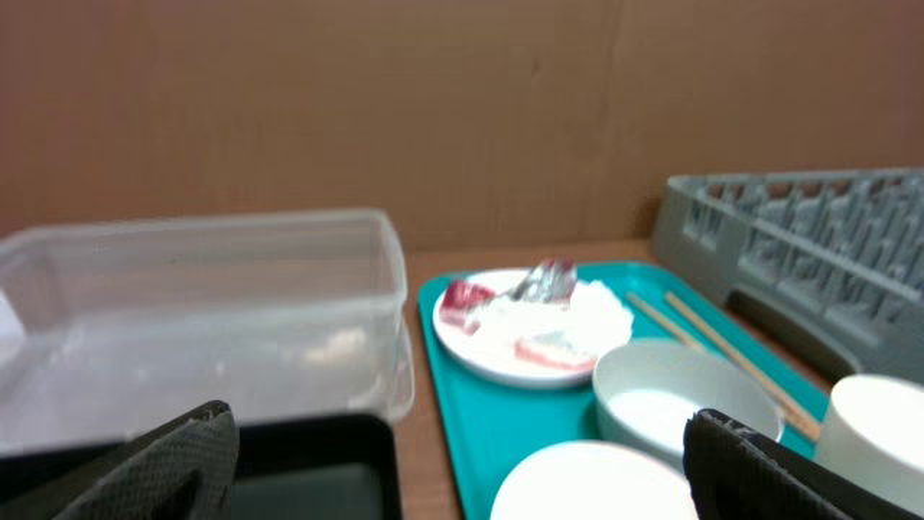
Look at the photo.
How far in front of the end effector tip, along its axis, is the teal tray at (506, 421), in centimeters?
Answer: 19.5cm
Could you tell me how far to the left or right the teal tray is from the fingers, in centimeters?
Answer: Right 3.2cm
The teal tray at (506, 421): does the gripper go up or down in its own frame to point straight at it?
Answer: Down
